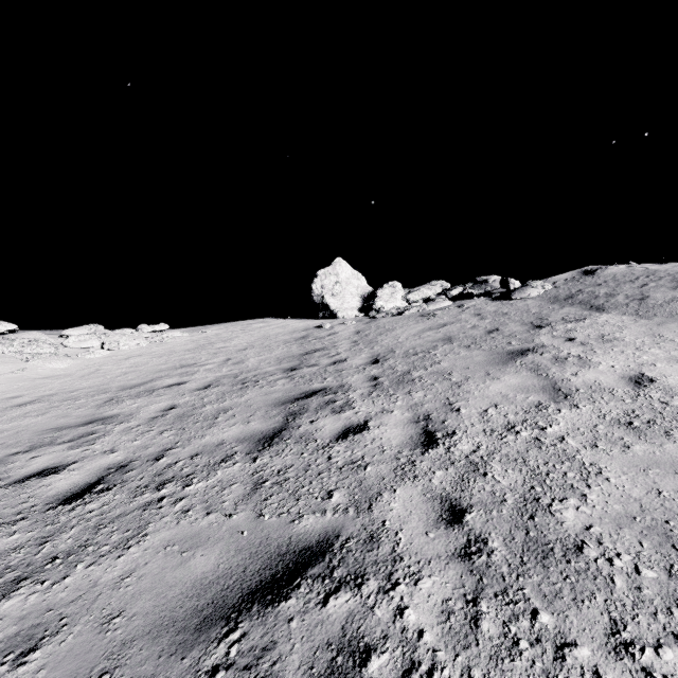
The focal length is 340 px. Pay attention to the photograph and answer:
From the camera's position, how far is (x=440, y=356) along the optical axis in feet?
24.8

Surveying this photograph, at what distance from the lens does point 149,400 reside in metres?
7.36

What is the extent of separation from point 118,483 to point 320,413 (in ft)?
9.07

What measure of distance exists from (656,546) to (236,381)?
7.59 meters

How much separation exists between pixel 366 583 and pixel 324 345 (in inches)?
356

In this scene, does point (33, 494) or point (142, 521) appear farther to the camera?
point (33, 494)

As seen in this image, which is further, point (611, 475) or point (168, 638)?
point (611, 475)

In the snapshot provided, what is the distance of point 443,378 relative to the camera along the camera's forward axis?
20.1 feet

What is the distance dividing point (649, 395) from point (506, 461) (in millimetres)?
2535

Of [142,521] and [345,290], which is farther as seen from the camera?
[345,290]

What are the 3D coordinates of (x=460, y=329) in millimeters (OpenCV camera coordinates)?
(3528, -262, 9859)

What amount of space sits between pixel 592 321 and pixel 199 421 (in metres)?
8.94

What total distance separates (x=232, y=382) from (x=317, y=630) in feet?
22.3

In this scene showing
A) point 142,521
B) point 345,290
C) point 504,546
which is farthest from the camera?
point 345,290

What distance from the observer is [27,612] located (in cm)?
230

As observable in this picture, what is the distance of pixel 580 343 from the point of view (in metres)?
6.67

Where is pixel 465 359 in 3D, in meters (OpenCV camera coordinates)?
(2.60, 0.42, 6.96)

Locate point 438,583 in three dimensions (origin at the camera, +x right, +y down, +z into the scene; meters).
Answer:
(0.62, 1.53, 2.12)

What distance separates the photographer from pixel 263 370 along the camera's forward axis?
9.12 m

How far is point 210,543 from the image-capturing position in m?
2.76

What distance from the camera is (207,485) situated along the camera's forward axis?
3.76 metres

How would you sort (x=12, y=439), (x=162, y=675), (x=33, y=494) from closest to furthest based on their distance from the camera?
(x=162, y=675) < (x=33, y=494) < (x=12, y=439)

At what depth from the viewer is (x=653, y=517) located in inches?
95.3
